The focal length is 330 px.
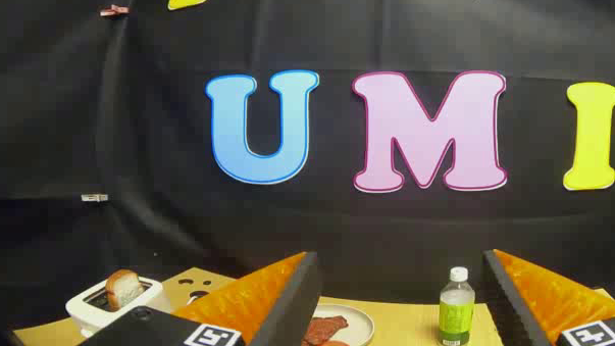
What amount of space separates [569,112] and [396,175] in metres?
0.456

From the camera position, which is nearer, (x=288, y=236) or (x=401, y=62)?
(x=401, y=62)

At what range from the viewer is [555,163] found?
0.622 m

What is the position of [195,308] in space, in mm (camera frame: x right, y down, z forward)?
(-44, 56, 107)

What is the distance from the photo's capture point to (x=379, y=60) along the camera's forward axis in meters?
0.724

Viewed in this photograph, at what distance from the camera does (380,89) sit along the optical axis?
73.0cm

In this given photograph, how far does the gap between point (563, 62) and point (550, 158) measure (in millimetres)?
276

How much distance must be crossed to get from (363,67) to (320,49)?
0.124 metres

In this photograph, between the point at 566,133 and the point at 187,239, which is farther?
the point at 187,239

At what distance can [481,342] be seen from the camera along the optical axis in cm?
51.6

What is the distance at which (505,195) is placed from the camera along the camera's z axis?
673 millimetres

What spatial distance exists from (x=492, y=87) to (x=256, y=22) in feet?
2.111

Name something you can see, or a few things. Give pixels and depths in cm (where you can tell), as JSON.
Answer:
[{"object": "white toaster", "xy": [97, 307]}, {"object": "green bottle", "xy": [456, 309], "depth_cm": 48.0}, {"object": "pale round plate", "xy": [355, 338], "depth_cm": 60.9}]

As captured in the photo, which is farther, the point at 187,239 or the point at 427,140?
the point at 187,239

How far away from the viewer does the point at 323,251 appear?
839 mm

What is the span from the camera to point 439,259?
0.745m

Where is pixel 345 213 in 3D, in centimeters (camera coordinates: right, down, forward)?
(8.7, 11.4, 80.4)

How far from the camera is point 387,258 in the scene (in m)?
0.787
